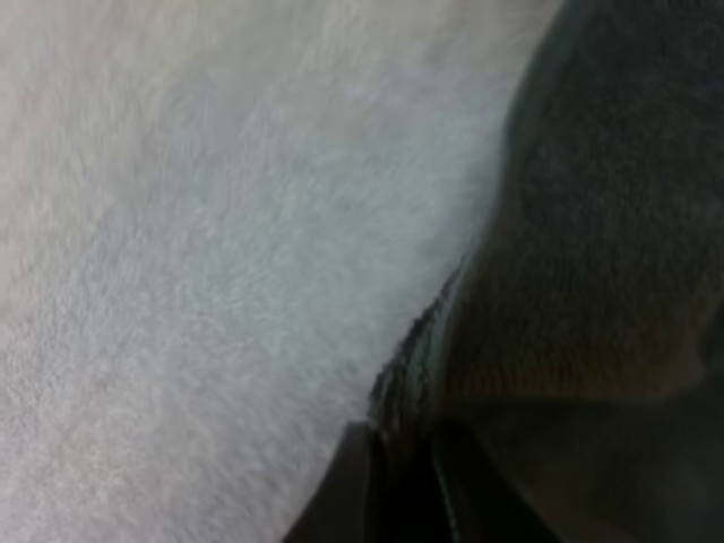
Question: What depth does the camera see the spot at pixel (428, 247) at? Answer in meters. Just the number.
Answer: 0.305

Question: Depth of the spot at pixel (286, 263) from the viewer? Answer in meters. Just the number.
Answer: 0.323

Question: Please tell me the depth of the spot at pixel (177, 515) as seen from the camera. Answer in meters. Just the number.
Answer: 0.313

